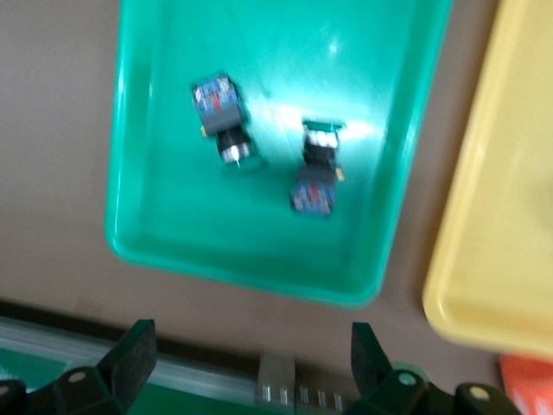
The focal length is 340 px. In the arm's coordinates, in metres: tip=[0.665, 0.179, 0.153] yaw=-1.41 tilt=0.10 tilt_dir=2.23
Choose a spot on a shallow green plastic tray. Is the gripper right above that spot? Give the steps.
Shallow green plastic tray: pixel (352, 60)
Where the gripper would land: (280, 245)
Offset right in the picture: about 0.062 m
Offset up in the picture: about 0.161 m
Picture right, in the arm's axes = (cos(yaw), sin(yaw)) = (cos(-1.41), sin(-1.41)) = (0.160, -0.987)
Picture up, in the arm's axes = (-sin(yaw), cos(yaw)) = (0.987, 0.160)
Move = offset right * picture right + offset up * picture up = 0.062 * (0.160, -0.987) + 0.161 * (0.987, 0.160) = (0.169, -0.035) m
Goal = tip + move = (0.665, 0.179) + (0.169, -0.035) = (0.834, 0.144) m
Distance to move = sqrt(0.169^2 + (-0.035)^2) = 0.173 m
Lined up (within 0.02 m)? 0.173 >= 0.02, so no
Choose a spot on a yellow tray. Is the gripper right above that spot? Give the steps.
Yellow tray: pixel (488, 290)
Where the gripper would land: (280, 245)
Offset right in the picture: about 0.191 m
Offset up in the picture: about -0.040 m
Picture right, in the arm's axes = (cos(yaw), sin(yaw)) = (cos(-1.41), sin(-1.41)) = (0.160, -0.987)
Picture up, in the arm's axes = (-sin(yaw), cos(yaw)) = (0.987, 0.160)
Move = offset right * picture right + offset up * picture up = 0.191 * (0.160, -0.987) + (-0.040) * (0.987, 0.160) = (-0.009, -0.195) m
Goal = tip + move = (0.665, 0.179) + (-0.009, -0.195) = (0.656, -0.016) m
Distance to move = sqrt((-0.009)^2 + (-0.195)^2) = 0.195 m
Lined up (within 0.02 m)? 0.195 >= 0.02, so no
